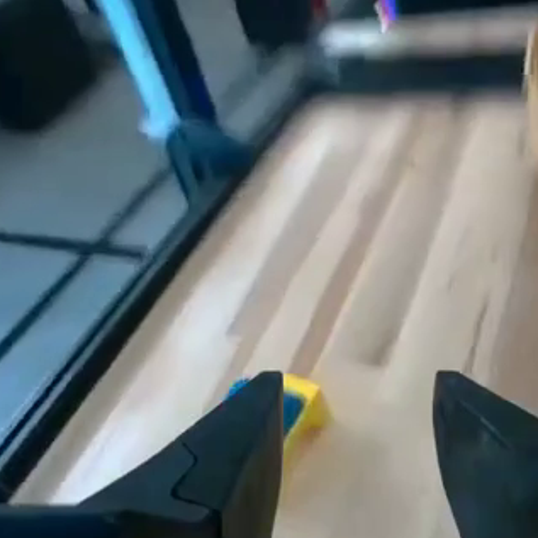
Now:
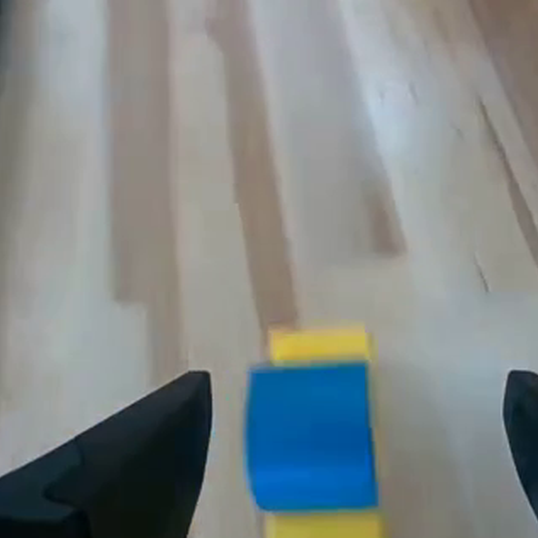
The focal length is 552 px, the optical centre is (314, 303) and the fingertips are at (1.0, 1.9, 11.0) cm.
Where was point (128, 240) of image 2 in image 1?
[251, 304]
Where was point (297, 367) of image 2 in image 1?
[290, 395]
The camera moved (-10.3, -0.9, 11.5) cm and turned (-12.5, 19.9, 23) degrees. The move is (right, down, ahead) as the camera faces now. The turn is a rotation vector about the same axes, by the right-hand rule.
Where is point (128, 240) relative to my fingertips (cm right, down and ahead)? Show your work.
Match in image 1: (251, 304)
Lens distortion: small
Without the rotation = (251, 304) rotated by (12.5, -19.9, -23) degrees = (22, 247)
Disparity in x = 22 - 128 = -106 px
Pixels from centre = 22 - 314 = -292 px
Depth = (focal length * move right - pixels from centre * move ahead) / disparity = (552 * (-10.3) - (-292) * 11.5) / (-106) = (-5685.6 - (-3358)) / (-106) = -2327.6 / (-106) = 22.0 cm
Right of the camera = (x - centre x) * depth / focal length = (128 - 314) * 22.0 / 552 = -7.4 cm
Down from the camera = (y - centre y) * depth / focal length = (240 - 303) * 22.0 / 552 = -2.5 cm
Offset = (right, down, depth) - fingertips = (-7.4, -2.5, 22.0) - (1.0, 1.9, 11.0) = (-8.4, -4.4, 11.0) cm
Is that point where the fingertips would close? no
